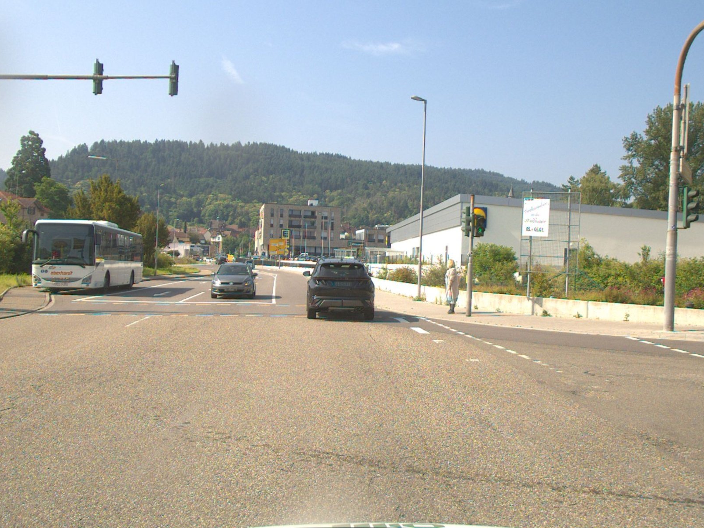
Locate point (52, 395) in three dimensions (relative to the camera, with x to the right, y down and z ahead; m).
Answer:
(-3.39, 1.42, 8.04)

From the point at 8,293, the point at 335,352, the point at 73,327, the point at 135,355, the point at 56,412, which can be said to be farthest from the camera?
the point at 8,293

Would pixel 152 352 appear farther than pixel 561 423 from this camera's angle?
Yes

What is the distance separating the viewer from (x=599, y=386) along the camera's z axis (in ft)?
31.2

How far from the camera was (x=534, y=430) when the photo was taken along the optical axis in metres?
6.92

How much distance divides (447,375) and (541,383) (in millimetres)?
1337

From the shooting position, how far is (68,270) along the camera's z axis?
96.5 ft

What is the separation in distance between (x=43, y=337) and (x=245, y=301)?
13737mm

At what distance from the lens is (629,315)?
18.9 metres

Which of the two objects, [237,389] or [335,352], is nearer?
[237,389]

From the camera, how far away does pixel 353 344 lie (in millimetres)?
13690

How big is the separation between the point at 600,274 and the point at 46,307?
110 feet

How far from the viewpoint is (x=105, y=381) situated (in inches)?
356

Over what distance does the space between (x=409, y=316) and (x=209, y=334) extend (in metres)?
7.80

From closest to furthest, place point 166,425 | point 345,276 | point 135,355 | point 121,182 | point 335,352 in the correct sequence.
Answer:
1. point 166,425
2. point 135,355
3. point 335,352
4. point 345,276
5. point 121,182

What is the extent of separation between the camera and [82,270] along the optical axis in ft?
96.8

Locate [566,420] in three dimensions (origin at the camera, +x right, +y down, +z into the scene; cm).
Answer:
(218, 152, 722)

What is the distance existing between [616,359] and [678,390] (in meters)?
2.76

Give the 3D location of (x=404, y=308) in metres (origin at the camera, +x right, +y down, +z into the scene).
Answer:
(1.81, 1.47, 24.75)

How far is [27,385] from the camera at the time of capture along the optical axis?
8.64 m

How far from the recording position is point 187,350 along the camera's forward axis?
1257cm

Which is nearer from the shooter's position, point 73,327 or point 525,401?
point 525,401

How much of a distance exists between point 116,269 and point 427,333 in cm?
2187
